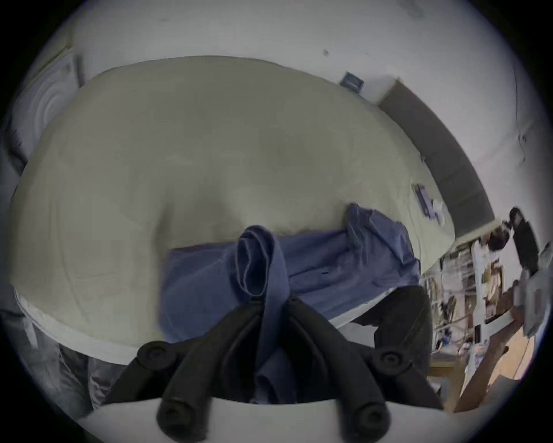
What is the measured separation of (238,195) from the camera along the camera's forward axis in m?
0.244

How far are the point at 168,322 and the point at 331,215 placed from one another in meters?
0.305

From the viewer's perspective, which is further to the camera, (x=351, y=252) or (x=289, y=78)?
(x=289, y=78)

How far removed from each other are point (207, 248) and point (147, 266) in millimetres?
90

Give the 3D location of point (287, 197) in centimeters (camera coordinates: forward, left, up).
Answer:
(27.2, -1.7, 4.1)

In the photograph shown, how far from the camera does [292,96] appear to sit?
445 mm

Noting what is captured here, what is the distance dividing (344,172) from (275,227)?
0.758 ft

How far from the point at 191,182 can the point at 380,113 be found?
1180 mm

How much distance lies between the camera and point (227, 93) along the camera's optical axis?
0.345m

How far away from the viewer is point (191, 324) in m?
0.152

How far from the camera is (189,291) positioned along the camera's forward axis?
0.168 meters

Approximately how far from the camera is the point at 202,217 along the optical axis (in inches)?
8.38

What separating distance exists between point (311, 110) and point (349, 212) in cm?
36.4

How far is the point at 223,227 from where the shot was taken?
21.8 cm

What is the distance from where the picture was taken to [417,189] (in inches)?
20.03

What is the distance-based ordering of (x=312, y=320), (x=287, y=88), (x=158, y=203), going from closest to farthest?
(x=312, y=320) < (x=158, y=203) < (x=287, y=88)

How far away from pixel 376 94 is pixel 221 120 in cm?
134.0

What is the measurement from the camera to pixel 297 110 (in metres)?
0.407

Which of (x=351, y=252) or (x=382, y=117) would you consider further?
(x=382, y=117)

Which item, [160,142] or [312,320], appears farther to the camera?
[160,142]

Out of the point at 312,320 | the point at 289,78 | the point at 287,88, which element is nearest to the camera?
the point at 312,320

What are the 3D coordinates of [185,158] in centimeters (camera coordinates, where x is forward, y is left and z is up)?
(23.5, 15.3, 10.7)

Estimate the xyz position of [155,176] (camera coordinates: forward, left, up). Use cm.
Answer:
(20.7, 19.2, 7.2)
